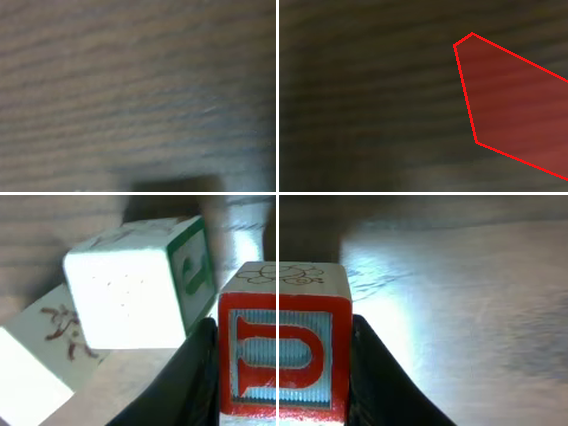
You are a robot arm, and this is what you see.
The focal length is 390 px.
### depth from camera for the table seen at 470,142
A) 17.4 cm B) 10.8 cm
B

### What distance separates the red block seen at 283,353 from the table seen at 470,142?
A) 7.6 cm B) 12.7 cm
A

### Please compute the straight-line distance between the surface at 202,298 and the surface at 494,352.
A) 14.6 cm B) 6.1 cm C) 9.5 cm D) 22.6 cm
C

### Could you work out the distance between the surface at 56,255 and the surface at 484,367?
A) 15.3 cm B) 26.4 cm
A

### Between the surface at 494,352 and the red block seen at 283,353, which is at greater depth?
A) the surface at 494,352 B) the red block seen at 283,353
A

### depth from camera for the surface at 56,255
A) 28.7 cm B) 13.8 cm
B

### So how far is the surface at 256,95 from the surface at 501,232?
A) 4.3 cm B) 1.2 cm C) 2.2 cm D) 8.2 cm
D

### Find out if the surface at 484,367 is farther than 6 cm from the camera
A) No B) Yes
B

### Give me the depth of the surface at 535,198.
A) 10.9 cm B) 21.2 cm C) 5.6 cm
A

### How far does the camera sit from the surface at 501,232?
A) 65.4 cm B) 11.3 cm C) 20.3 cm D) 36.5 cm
B

